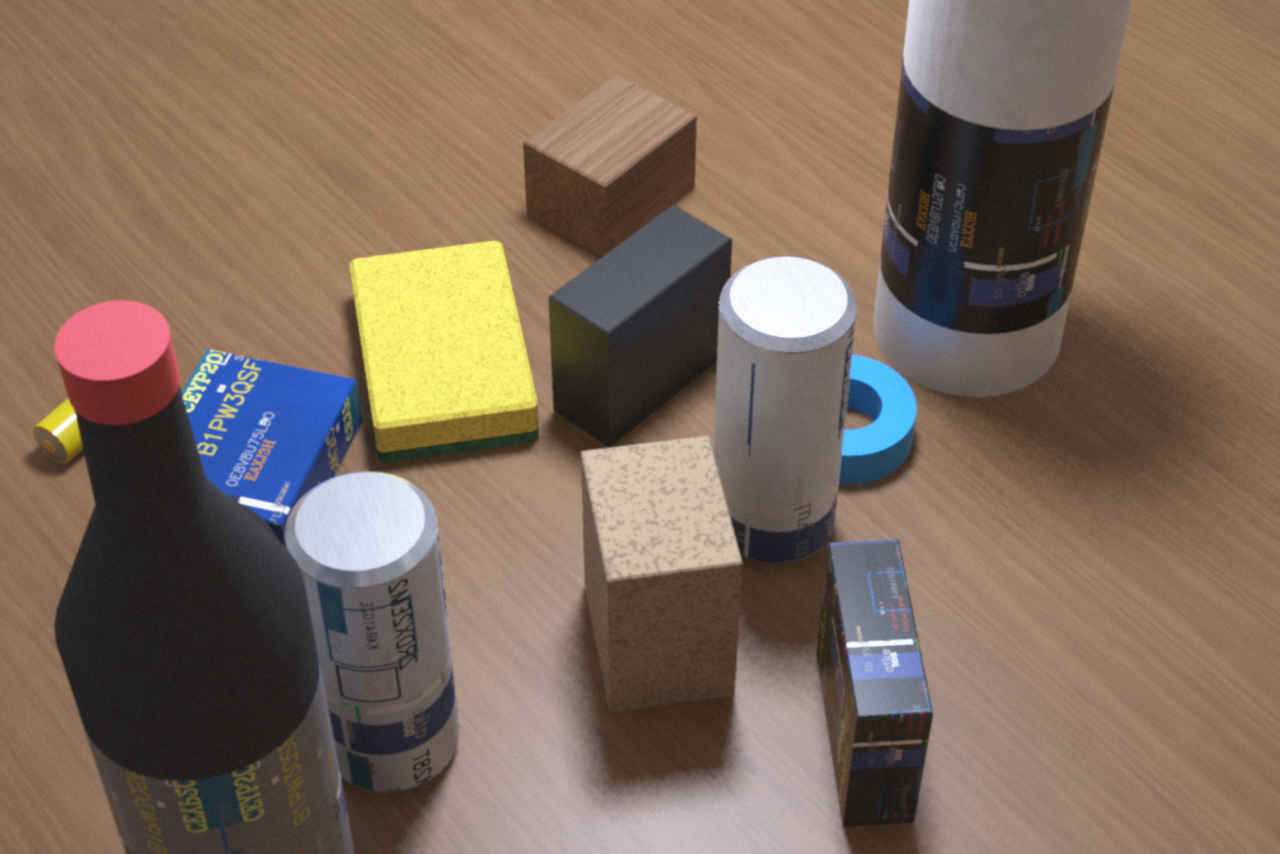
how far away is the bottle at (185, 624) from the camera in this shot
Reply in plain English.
I'd say 60.4 centimeters.

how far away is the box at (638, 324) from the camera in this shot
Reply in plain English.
I'd say 90.1 centimeters.

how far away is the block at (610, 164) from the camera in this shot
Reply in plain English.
I'd say 99.8 centimeters.

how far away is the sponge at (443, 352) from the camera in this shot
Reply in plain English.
I'd say 94.3 centimeters.

